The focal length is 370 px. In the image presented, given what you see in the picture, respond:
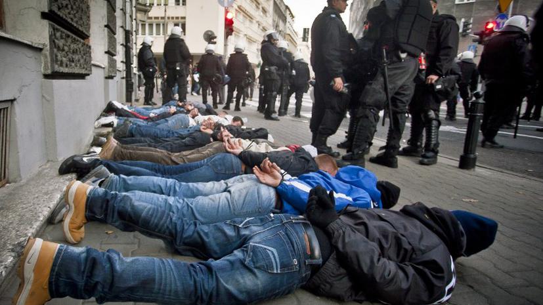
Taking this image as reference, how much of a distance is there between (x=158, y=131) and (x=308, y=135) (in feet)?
12.7

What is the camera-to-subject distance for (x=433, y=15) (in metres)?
4.99

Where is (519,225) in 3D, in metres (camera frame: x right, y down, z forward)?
(2.14, 0.63, 3.17)

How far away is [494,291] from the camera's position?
2096 mm

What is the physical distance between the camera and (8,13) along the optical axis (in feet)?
9.20

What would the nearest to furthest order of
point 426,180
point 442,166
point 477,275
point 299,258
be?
1. point 299,258
2. point 477,275
3. point 426,180
4. point 442,166

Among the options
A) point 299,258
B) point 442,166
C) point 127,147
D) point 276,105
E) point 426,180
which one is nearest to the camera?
point 299,258

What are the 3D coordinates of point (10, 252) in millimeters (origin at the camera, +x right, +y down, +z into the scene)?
(-1206, 461, 1699)

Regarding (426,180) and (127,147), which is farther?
(426,180)

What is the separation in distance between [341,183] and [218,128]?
2227 mm

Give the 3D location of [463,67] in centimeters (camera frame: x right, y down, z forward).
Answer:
(602, -265, 1152)

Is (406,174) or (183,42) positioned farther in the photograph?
(183,42)

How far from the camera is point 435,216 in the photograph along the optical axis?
2.07 m

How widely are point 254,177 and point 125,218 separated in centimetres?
104

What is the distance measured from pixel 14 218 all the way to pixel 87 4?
3.19 meters

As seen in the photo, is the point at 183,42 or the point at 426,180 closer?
the point at 426,180

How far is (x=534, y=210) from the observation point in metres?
3.59

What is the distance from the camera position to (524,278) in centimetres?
227

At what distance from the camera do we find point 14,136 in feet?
8.50

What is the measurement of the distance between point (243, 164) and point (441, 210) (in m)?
1.67

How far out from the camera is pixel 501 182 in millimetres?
4664

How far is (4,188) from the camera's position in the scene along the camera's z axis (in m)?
2.50

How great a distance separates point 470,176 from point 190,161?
366 centimetres
